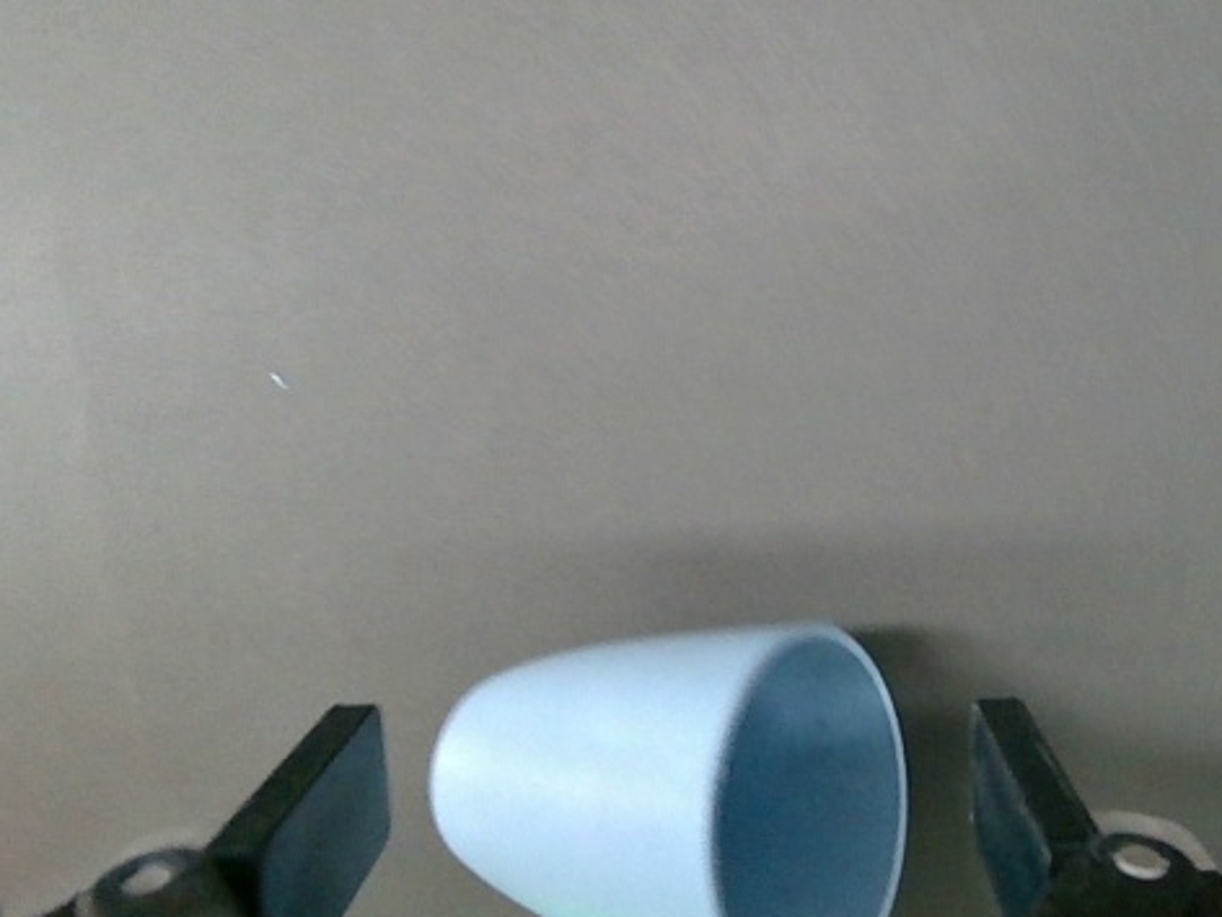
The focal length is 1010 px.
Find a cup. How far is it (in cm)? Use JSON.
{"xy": [682, 796], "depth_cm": 19.3}
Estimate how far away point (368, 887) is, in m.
0.370
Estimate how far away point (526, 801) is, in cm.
21.7
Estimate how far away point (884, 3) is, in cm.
23.4
